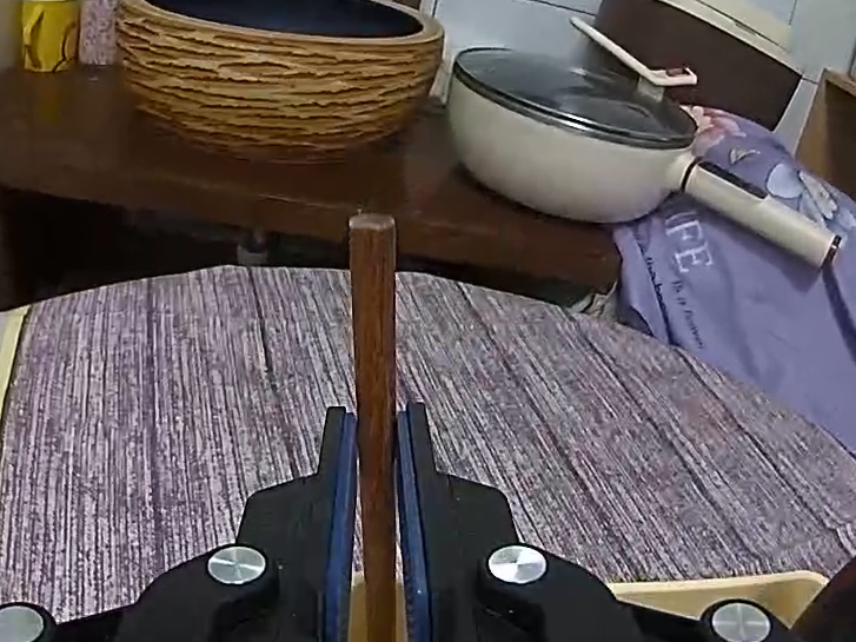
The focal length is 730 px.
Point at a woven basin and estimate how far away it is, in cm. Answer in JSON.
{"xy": [252, 66], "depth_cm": 66.2}
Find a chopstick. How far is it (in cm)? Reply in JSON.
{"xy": [370, 231], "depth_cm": 10.9}
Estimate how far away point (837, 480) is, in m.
0.43
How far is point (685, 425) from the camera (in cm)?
47.0
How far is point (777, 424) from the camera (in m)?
0.48
